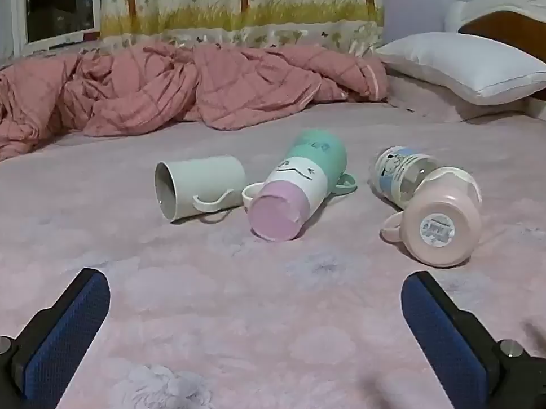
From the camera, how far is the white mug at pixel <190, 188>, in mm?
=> 436 millimeters
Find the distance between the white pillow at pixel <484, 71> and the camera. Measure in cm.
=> 79.8 centimeters
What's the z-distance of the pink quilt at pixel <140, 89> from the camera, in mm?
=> 1059 millimeters
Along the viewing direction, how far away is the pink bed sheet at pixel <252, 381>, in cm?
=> 19.5 centimeters
